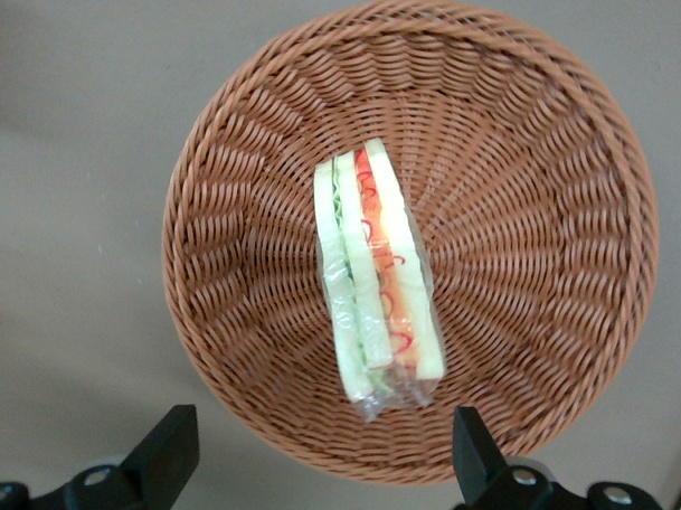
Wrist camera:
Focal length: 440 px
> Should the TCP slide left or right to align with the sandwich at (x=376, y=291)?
Right for the sandwich at (x=376, y=291).
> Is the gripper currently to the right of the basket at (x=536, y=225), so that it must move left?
no
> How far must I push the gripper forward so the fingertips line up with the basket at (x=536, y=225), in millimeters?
Around 135mm to go.
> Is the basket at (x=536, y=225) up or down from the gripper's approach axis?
Move the gripper up.
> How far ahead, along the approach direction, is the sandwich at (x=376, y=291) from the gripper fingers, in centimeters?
That'd be 4.0cm.
